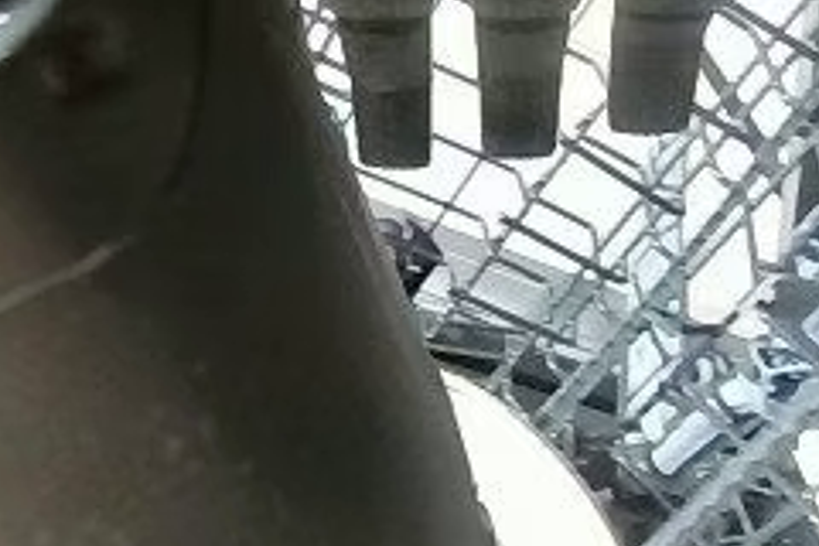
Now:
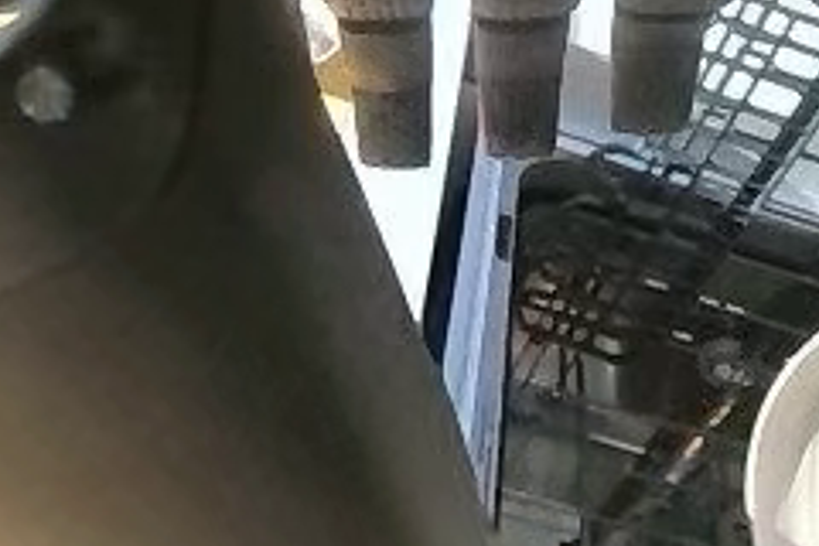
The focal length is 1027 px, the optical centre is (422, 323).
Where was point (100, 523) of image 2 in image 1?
on the gripper
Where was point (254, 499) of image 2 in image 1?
on the gripper
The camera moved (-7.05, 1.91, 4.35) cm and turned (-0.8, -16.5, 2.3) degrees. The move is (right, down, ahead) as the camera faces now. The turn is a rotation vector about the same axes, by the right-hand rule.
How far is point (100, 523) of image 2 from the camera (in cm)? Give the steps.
Match in image 1: it moves with the camera, so can't triangulate
Depth by eye ~ 6.2 cm
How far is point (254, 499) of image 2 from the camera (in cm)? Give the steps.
Match in image 1: it moves with the camera, so can't triangulate
Depth by eye ~ 6.4 cm
